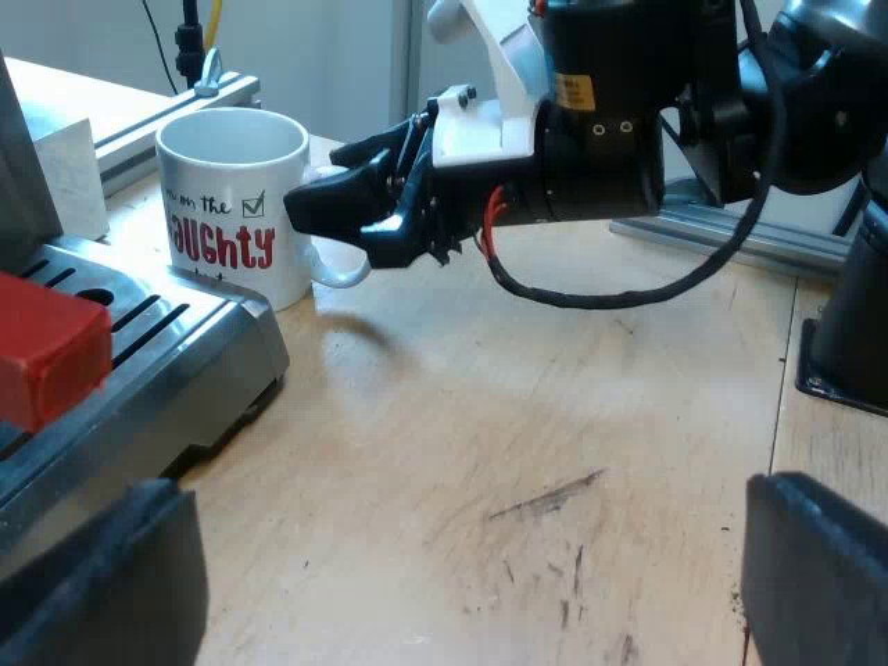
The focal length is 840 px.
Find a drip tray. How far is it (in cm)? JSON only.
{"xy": [153, 347], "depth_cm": 36.3}
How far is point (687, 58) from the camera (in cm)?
33.7
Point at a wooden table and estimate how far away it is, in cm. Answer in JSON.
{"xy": [555, 416], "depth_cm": 44.0}
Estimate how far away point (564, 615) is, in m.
0.340
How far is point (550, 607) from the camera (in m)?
0.343
